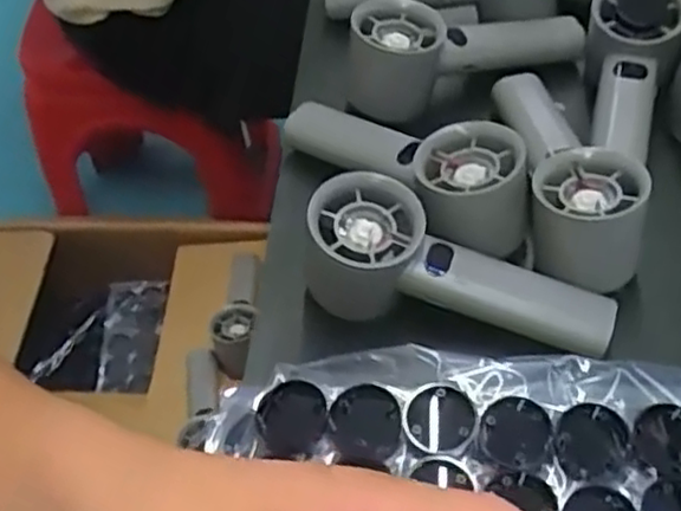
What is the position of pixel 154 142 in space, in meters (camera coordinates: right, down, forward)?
(-0.374, -0.228, 1.648)

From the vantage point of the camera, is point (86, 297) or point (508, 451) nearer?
point (508, 451)

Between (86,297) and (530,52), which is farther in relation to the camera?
(86,297)

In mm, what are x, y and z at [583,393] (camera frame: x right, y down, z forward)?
(105, 59, 335)

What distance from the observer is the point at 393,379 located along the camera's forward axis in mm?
348

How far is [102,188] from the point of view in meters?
1.48

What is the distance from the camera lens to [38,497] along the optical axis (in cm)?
26.5

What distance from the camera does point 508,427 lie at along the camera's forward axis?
12.57 inches

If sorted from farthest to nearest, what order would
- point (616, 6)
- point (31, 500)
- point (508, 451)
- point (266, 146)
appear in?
point (266, 146) → point (616, 6) → point (508, 451) → point (31, 500)

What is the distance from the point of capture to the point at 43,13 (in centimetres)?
100.8

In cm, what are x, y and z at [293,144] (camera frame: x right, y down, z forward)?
(-2.8, -6.8, 49.5)

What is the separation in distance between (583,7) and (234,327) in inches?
20.03

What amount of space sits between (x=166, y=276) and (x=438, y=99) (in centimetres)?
60.7

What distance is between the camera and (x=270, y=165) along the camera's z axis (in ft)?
3.75

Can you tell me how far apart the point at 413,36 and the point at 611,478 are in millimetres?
293

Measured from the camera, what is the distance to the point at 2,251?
105.3 centimetres

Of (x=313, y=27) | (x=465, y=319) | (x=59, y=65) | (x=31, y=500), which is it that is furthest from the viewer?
(x=59, y=65)

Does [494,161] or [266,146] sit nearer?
[494,161]

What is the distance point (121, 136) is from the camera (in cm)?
167.3

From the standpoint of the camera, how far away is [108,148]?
1673 mm

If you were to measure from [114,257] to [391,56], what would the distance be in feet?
2.26

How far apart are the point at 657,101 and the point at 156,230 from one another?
2.315 ft

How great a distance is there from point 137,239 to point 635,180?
0.78 m
